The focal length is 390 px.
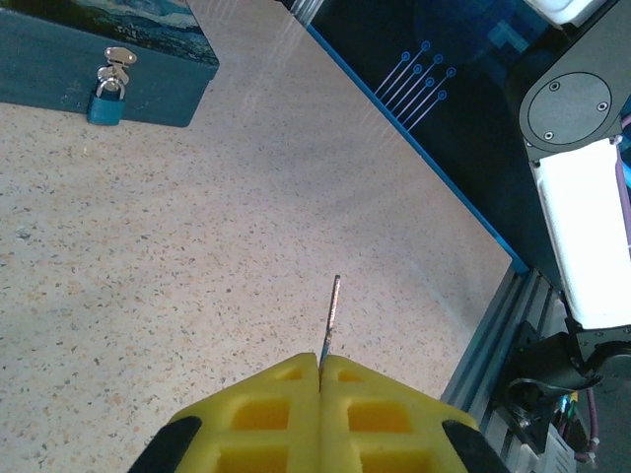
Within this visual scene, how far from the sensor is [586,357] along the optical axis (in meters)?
0.388

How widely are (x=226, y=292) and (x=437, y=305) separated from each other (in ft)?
0.886

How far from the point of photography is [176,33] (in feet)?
1.124

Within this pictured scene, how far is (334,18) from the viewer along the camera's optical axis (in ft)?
2.765

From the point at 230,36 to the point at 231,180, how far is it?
0.317m

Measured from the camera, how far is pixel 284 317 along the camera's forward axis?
0.316m

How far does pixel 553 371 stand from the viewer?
417 millimetres

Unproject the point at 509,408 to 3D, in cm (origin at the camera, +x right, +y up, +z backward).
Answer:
(20.3, -18.1, -39.8)

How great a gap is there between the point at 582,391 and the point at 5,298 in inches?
25.30

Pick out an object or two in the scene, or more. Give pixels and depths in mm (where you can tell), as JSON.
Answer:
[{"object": "tin", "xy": [49, 74], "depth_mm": 293}, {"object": "padlock", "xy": [106, 102], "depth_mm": 320}, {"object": "key", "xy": [333, 307]}]

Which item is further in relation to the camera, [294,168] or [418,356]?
[294,168]

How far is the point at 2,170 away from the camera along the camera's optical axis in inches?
9.97

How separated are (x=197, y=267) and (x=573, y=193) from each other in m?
0.309

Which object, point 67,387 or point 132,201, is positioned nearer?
point 67,387

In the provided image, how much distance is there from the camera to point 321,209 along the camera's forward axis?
17.32 inches

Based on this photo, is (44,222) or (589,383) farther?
(589,383)

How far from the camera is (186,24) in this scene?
360 mm

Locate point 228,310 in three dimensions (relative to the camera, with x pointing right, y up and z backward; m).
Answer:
(-0.066, -0.057, -0.289)
